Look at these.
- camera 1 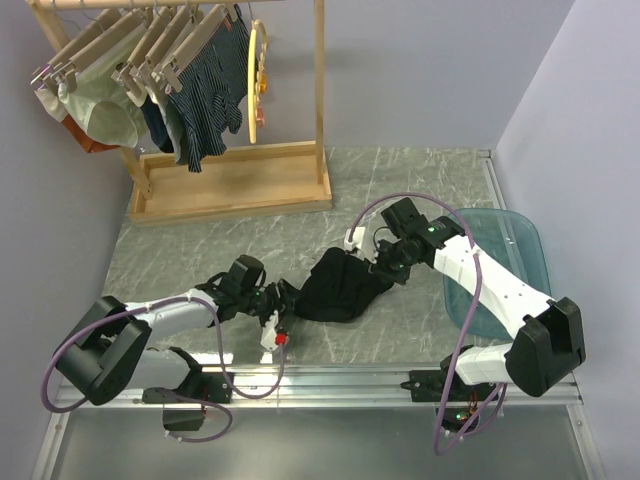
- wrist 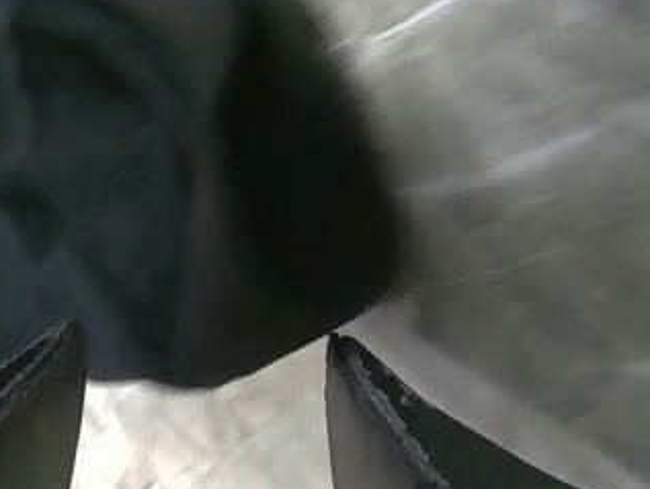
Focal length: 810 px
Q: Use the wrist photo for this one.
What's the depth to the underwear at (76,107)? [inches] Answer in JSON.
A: {"result_in": 7.2}
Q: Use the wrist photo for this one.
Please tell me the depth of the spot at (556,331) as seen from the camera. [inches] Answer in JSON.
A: {"result_in": 5.4}
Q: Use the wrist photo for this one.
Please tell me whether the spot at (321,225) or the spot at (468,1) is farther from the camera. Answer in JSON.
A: {"result": "spot at (321,225)"}
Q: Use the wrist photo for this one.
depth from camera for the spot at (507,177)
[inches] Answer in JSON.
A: {"result_in": 5.3}
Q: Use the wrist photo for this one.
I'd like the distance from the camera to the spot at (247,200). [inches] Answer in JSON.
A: {"result_in": 6.3}
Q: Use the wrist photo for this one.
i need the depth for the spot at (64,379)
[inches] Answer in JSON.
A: {"result_in": 5.0}
